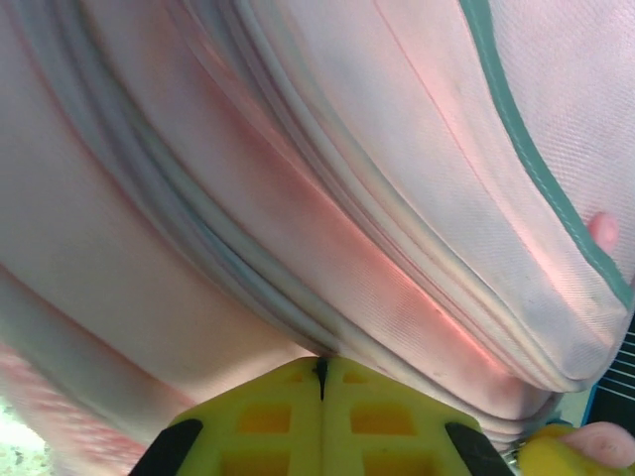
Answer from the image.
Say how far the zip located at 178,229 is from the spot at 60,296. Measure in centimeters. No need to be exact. 3 cm
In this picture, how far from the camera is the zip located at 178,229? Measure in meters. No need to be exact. 0.09 m
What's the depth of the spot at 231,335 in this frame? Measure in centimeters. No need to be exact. 10 cm
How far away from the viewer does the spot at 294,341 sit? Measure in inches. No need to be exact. 4 in
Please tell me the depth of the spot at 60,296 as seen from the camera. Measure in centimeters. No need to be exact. 9 cm
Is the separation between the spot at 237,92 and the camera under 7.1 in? Yes
